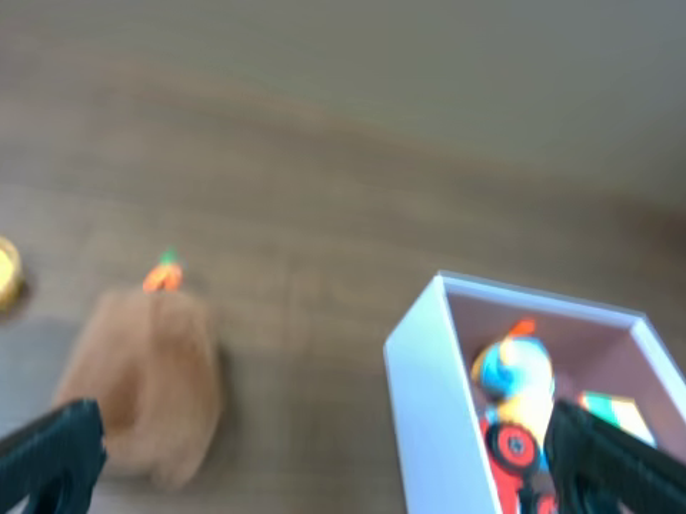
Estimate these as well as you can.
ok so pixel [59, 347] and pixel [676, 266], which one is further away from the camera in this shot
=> Pixel [676, 266]
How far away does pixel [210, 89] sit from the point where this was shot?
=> 551 mm
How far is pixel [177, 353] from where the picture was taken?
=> 233 mm
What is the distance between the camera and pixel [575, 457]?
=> 86 mm
